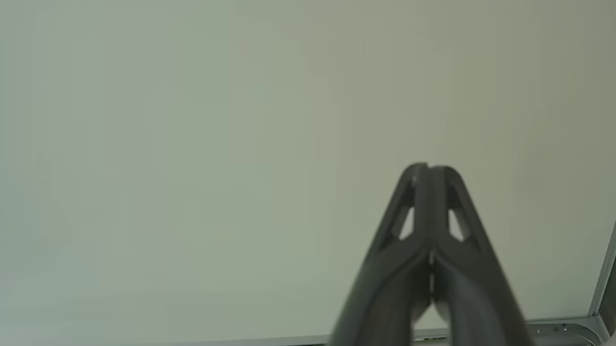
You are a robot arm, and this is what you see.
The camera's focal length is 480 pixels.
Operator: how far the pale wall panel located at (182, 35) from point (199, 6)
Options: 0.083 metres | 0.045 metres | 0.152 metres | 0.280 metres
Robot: 0.045 metres
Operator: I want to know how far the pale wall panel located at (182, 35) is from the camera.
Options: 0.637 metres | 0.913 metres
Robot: 0.637 metres
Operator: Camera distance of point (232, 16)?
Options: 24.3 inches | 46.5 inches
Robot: 24.3 inches
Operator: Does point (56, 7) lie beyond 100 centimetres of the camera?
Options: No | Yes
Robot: No
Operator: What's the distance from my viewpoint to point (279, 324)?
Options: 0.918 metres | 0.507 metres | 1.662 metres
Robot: 0.918 metres
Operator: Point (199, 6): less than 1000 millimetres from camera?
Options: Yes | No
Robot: Yes
